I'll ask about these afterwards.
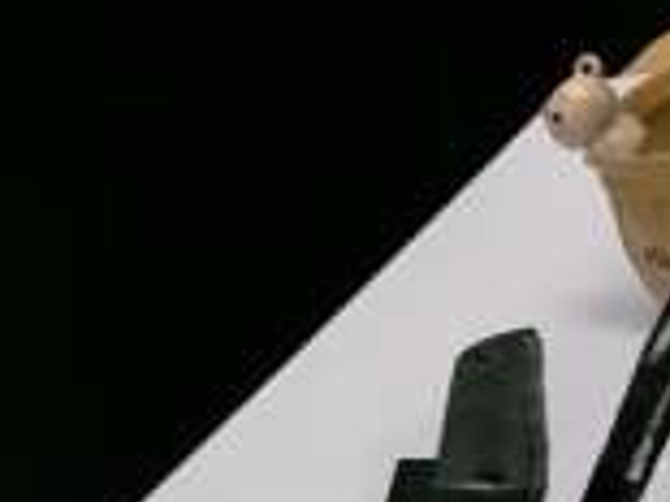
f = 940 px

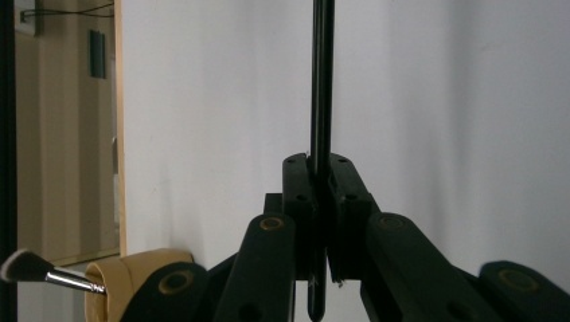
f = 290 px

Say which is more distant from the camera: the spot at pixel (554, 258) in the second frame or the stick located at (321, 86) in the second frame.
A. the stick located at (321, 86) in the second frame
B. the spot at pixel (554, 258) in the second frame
B.
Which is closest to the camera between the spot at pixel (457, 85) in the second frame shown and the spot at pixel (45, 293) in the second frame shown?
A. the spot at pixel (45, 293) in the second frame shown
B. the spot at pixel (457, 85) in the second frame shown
B.
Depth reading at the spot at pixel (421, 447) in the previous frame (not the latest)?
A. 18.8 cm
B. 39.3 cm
B.
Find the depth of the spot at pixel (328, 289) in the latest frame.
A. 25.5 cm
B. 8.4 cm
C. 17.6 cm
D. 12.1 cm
C.
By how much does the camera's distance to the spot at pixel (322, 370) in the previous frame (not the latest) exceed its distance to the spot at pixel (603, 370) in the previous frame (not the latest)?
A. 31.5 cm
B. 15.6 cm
B.
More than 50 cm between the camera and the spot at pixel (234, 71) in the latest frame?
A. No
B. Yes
A.
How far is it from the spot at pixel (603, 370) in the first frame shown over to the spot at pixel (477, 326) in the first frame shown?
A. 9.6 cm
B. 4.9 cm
A.
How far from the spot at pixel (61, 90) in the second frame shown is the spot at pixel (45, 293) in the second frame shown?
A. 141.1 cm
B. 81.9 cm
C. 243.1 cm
B.
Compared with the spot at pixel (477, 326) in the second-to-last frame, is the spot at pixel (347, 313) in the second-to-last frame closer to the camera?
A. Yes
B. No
B.
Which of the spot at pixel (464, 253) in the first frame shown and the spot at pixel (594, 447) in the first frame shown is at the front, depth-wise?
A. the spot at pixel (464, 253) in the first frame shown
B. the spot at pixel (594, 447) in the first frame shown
B.
